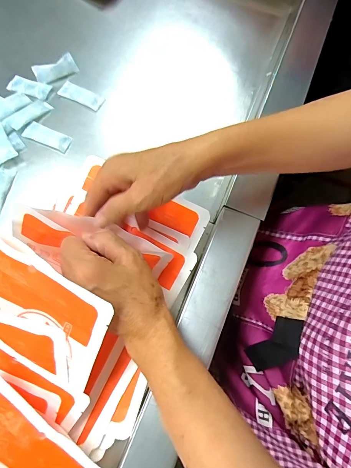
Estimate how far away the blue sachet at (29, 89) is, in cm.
47.1
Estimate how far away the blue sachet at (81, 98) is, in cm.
47.3
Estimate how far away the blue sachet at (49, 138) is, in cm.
44.4
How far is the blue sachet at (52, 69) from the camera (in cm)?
48.1
